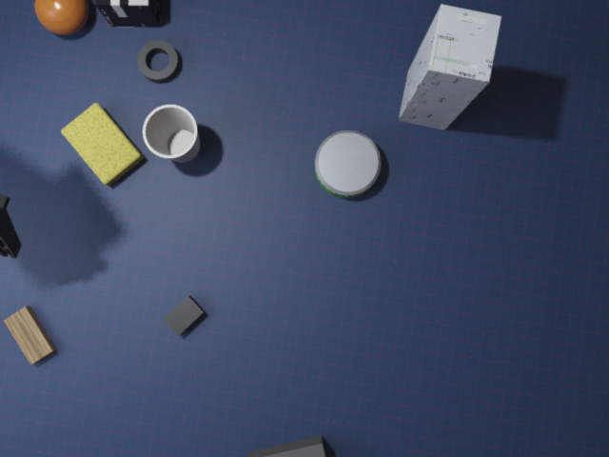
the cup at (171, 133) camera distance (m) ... 0.869
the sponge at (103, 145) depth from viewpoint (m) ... 0.846
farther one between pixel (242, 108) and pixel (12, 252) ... pixel (242, 108)
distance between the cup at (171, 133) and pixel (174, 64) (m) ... 0.092
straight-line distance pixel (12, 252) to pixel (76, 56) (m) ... 0.306
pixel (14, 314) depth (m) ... 0.840
